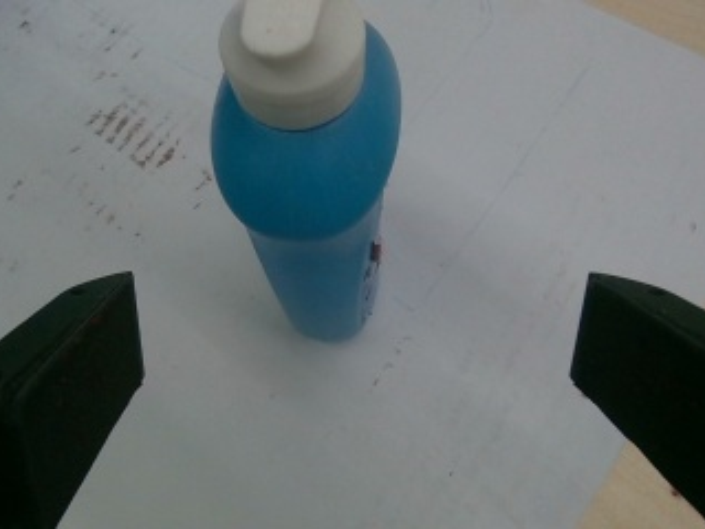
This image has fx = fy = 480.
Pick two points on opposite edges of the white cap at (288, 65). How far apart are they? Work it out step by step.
Real size ≈ 3.0 cm
Edges: (223, 65), (362, 65)
Apparent size = 362 − 223 = 139 px
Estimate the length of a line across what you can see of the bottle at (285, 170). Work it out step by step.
Real size ≈ 4.6 cm
Edges: (214, 170), (388, 170)
Apparent size = 388 − 214 = 174 px
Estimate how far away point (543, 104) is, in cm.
30.8
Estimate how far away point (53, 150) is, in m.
0.331
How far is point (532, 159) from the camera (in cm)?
29.6
